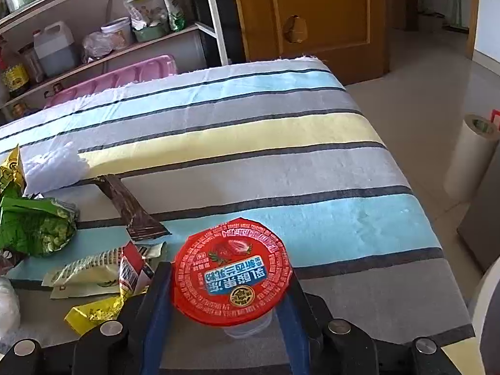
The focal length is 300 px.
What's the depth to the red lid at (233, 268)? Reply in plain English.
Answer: The distance from the camera to the red lid at (233, 268) is 10.8 cm.
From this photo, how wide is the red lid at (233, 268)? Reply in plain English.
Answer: Edge to edge, the red lid at (233, 268) spans 4.5 cm.
